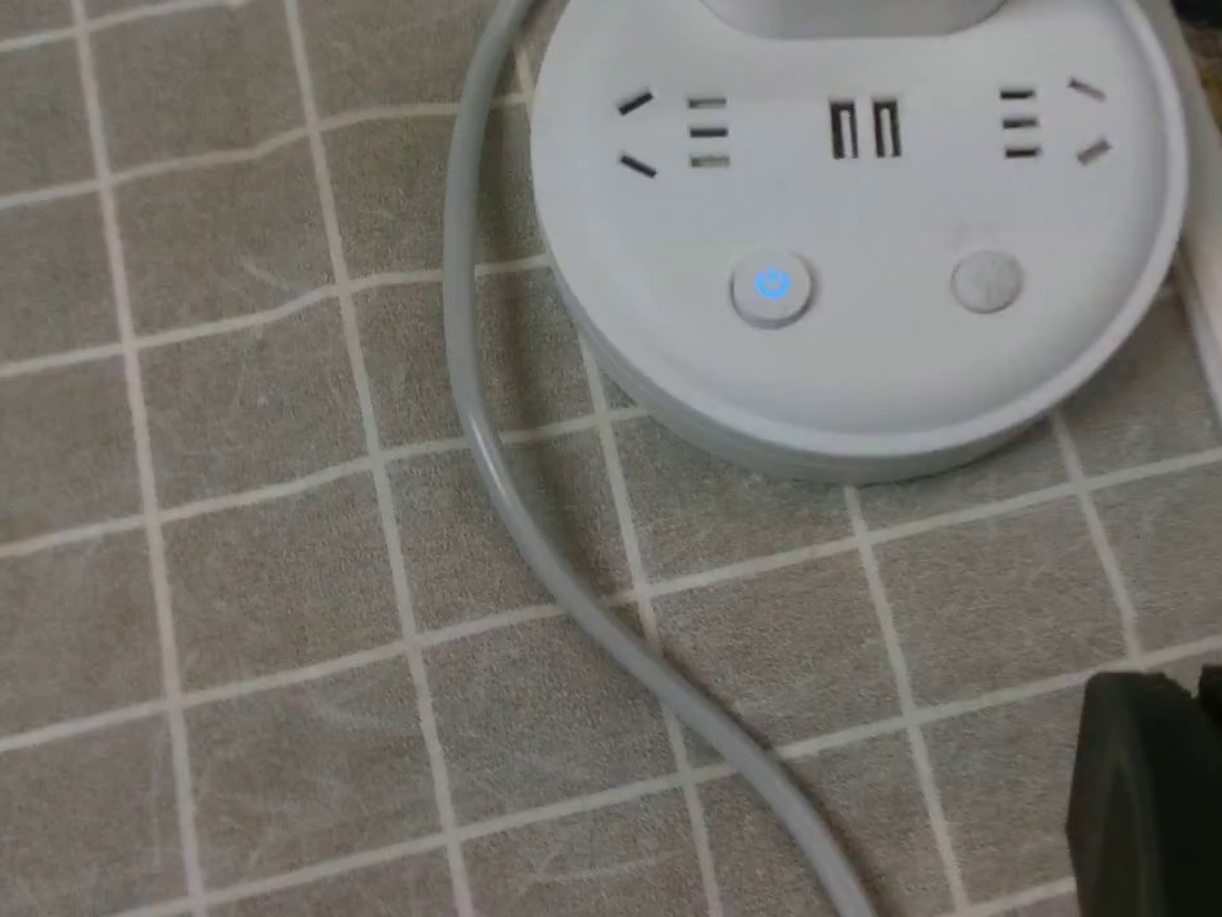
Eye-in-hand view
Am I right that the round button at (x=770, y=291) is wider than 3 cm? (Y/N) N
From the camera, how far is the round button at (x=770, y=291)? 22 cm
